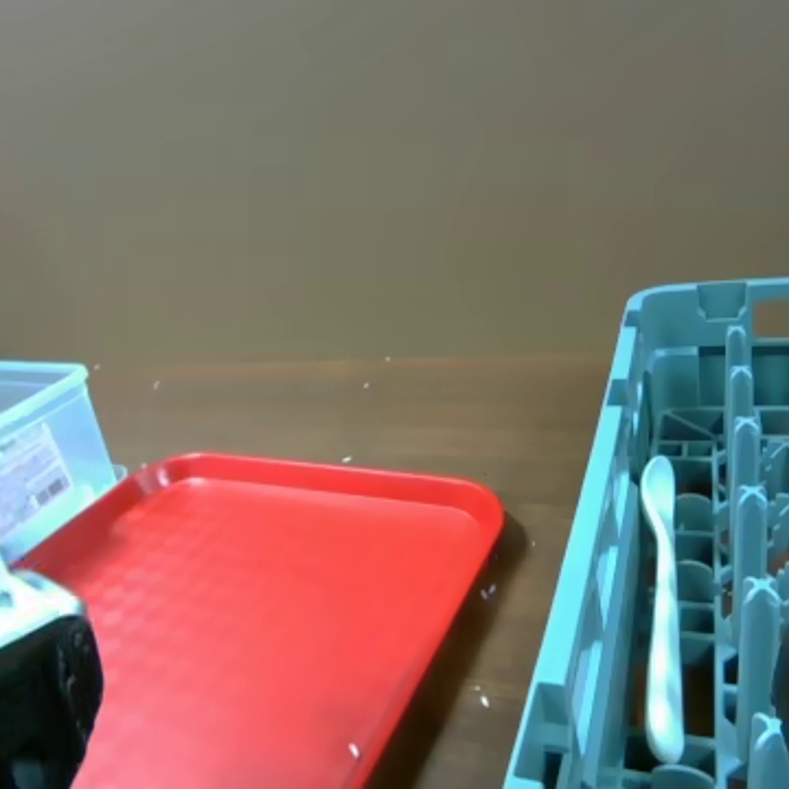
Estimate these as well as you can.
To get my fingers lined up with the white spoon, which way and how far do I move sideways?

I'd say 10.5 centimeters to the right.

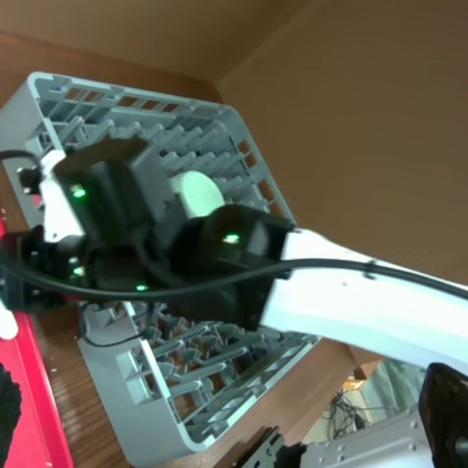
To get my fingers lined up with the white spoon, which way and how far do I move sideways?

I'd say 22.7 centimeters to the left.

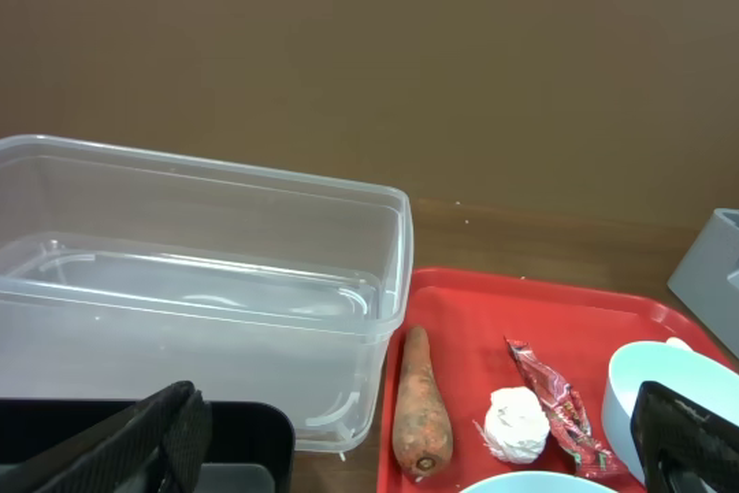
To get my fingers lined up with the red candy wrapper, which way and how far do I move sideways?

I'd say 10.8 centimeters to the right.

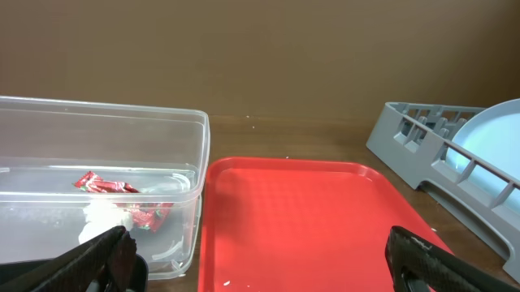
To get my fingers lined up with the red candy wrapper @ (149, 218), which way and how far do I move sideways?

I'd say 12.2 centimeters to the left.

